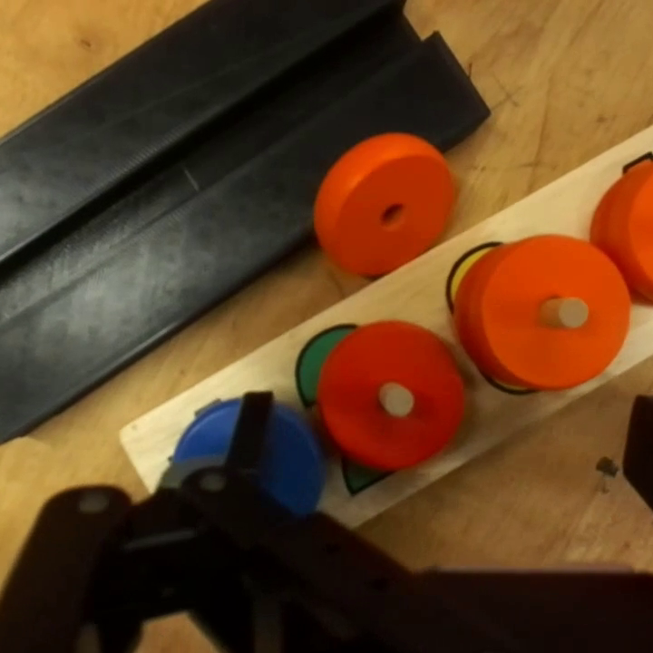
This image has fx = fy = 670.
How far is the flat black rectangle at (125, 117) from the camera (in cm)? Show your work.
Actual span ≈ 2.5 cm
Edge pixels: (98, 74), (153, 161)
Apparent span = √((153 - 98)² + (161 - 74)²) = 103 px
Distance from the camera = focal length · actual span / apparent span = 670 · 2.5 / 103 = 16.3 cm
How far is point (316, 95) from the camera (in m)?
0.173
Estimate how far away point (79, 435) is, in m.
0.179
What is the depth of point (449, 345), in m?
0.170
